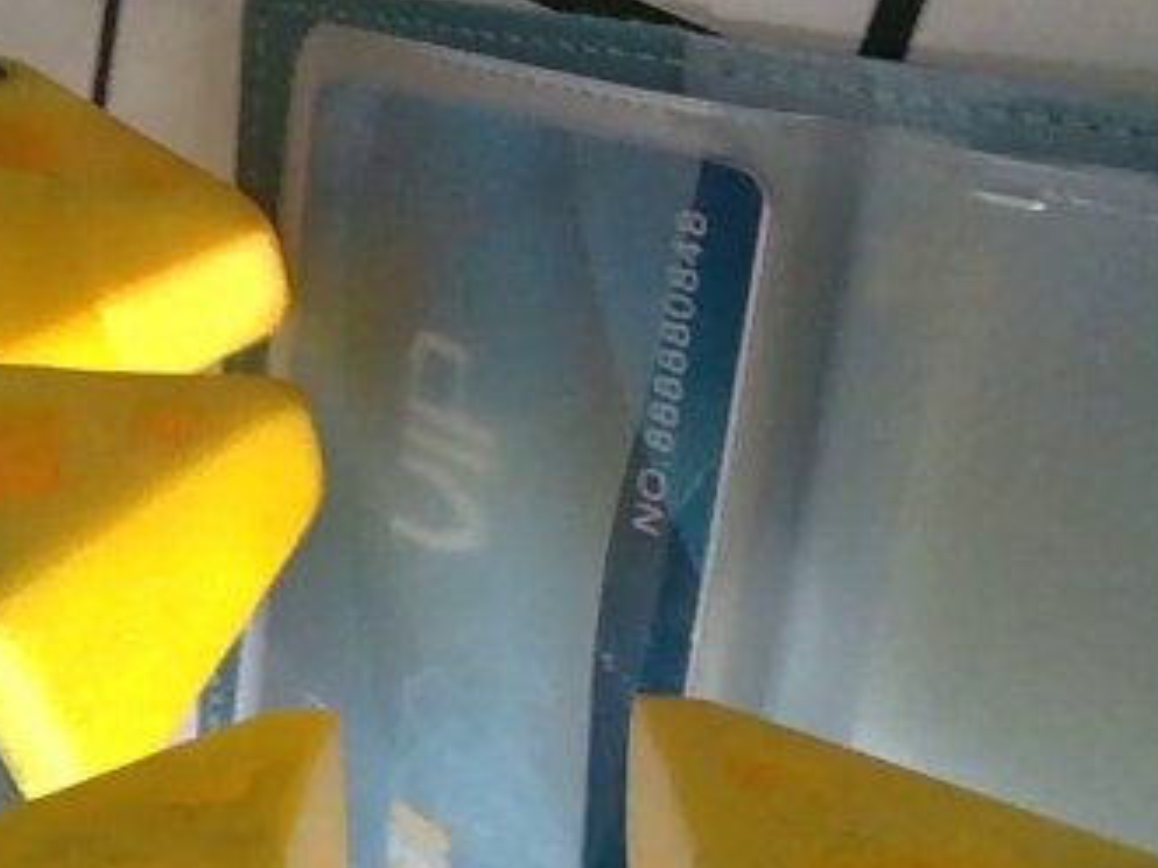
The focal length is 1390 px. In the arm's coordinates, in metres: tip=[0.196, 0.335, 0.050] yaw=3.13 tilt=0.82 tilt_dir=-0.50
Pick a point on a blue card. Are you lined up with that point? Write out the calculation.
Blue card: at (488, 428)
Going straight down, the gripper lands at: (754, 630)
Offset right in the image ~ -0.028 m
Offset up in the image ~ 0.014 m
Image right, in the arm's axes = (cos(yaw), sin(yaw)) = (cos(3.13), sin(3.13)) = (-1.000, 0.012)
Image up, in the arm's axes = (-sin(yaw), cos(yaw)) = (-0.012, -1.000)
Move = offset right * image right + offset up * image up = -0.028 * (-1.000, 0.012) + 0.014 * (-0.012, -1.000) = (0.028, -0.014) m
Target = tip + move = (0.196, 0.335) + (0.028, -0.014) = (0.224, 0.321) m
Length of the move = sqrt(0.028**2 + (-0.014)**2) = 0.031 m
Lined up (within 0.02 m)? 0.031 >= 0.02, so no
